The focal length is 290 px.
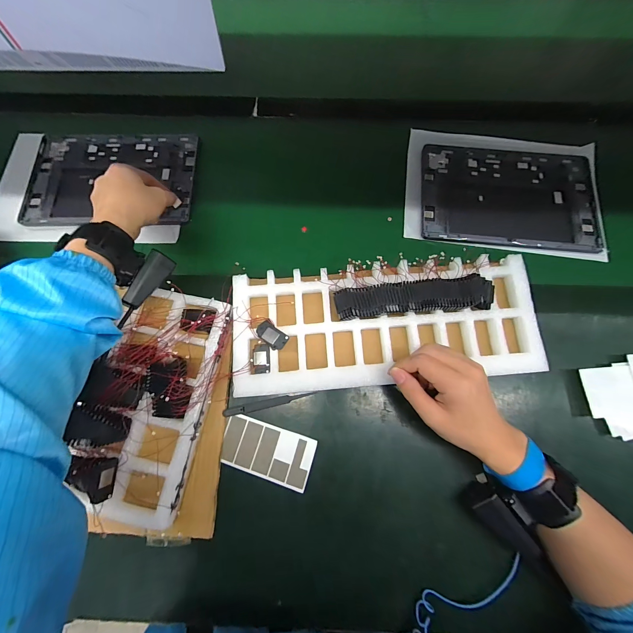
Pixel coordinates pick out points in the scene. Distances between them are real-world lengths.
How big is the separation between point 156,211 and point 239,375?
8.75 inches

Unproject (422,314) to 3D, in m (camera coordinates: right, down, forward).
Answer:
(0.131, -0.003, 0.353)

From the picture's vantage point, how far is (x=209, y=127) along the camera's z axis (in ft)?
1.568

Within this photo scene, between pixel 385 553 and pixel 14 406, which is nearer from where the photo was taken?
pixel 14 406

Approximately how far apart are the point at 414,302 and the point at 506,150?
321 mm

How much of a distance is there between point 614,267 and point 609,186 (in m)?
0.223

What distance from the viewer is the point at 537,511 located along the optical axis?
0.280 metres

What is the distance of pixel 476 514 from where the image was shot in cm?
31.4

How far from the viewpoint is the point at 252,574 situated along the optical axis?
31.0cm

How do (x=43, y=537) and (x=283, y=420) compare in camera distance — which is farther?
(x=283, y=420)

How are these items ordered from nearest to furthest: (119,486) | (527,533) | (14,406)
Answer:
(14,406) → (527,533) → (119,486)

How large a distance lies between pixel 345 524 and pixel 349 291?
0.269 m

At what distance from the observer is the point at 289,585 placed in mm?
308

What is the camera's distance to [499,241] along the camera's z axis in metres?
0.404

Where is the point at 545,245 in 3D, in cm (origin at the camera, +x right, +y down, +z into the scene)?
(32.0, -9.9, 39.8)

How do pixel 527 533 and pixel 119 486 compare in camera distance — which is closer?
pixel 527 533

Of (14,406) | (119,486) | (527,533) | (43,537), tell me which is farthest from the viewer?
(119,486)

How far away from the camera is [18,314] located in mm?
218

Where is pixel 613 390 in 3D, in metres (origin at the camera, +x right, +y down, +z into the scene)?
(0.437, 0.109, 0.419)

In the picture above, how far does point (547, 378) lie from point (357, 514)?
28.1cm

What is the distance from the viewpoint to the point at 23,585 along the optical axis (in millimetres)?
145

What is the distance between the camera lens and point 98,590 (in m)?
0.291

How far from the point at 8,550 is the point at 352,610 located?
311mm
